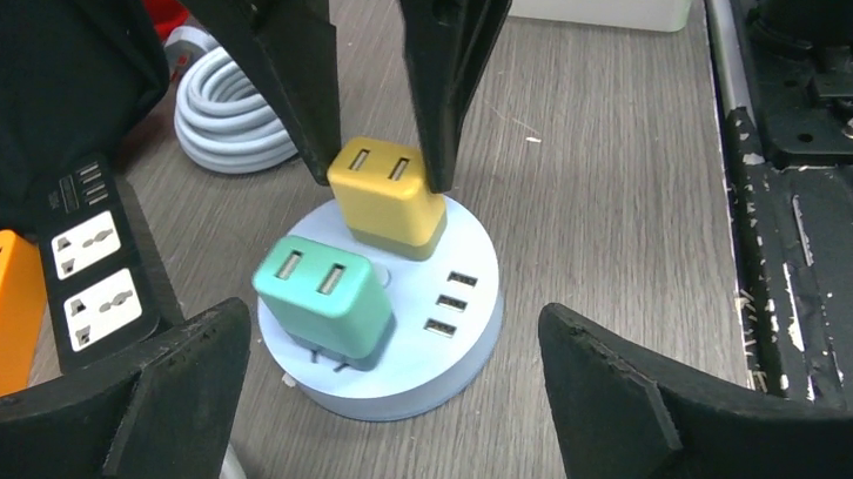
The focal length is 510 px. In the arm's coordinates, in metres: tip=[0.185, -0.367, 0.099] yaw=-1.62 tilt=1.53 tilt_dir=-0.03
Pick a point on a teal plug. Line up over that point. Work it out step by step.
Teal plug: at (317, 285)
Where the gripper would land: (430, 388)
Error right in the picture ~ -0.029 m
Error up in the picture ~ 0.019 m
Picture right, in the arm's axes = (cos(yaw), sin(yaw)) = (cos(-1.62), sin(-1.62)) = (-0.049, -0.999)
Picture up, in the arm's axes = (-sin(yaw), cos(yaw)) = (0.999, -0.049)
Move = error right * picture right + error up * picture up = -0.029 * (-0.049, -0.999) + 0.019 * (0.999, -0.049) = (0.020, 0.028) m
Target = tip + move = (0.185, -0.367) + (0.020, 0.028) = (0.205, -0.339) m
Length of the move = sqrt(0.020**2 + 0.028**2) = 0.034 m
Already lined up (within 0.02 m)? 0.034 >= 0.02, so no
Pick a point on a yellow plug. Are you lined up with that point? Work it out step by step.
Yellow plug: at (376, 174)
Where the gripper would land: (430, 388)
Error right in the picture ~ -0.009 m
Error up in the picture ~ 0.066 m
Picture right, in the arm's axes = (cos(yaw), sin(yaw)) = (cos(-1.62), sin(-1.62)) = (-0.049, -0.999)
Picture up, in the arm's axes = (-sin(yaw), cos(yaw)) = (0.999, -0.049)
Move = error right * picture right + error up * picture up = -0.009 * (-0.049, -0.999) + 0.066 * (0.999, -0.049) = (0.066, 0.006) m
Target = tip + move = (0.185, -0.367) + (0.066, 0.006) = (0.251, -0.361) m
Length of the move = sqrt(0.066**2 + 0.006**2) = 0.066 m
Lined up (within 0.02 m)? 0.066 >= 0.02, so no
